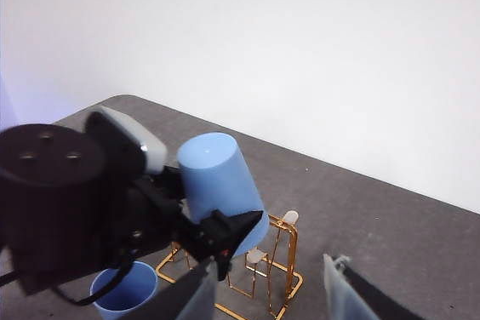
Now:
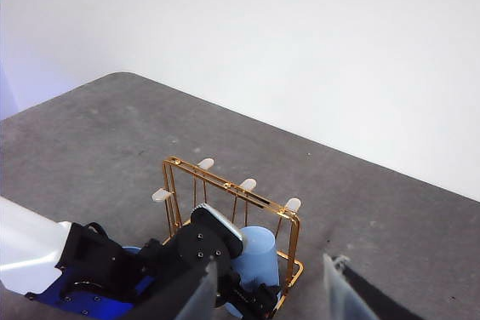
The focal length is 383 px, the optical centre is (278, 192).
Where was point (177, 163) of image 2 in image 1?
hidden
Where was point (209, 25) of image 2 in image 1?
[208, 48]
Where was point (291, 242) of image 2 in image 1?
[290, 254]
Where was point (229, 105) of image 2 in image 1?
[228, 124]
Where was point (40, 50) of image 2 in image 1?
[44, 76]
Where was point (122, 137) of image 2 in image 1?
hidden
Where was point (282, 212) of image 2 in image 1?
[279, 223]
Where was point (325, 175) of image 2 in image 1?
[323, 190]
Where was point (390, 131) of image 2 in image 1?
[384, 145]
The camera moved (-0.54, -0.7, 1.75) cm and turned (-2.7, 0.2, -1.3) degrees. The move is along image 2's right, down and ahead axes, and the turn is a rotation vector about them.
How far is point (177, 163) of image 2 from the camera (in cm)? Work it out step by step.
Same point in image 1: hidden, so can't triangulate
Estimated depth ≈ 55.0 cm
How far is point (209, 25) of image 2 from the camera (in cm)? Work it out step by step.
Same point in image 1: (208, 48)
Lens distortion: small
Corrected for the turn = (208, 48) rotated by (2.7, -0.2, 1.3) degrees = (209, 25)
Parallax in x = 209 - 209 = 0 px, too small to triangulate
Estimated depth ≈ 88.0 cm
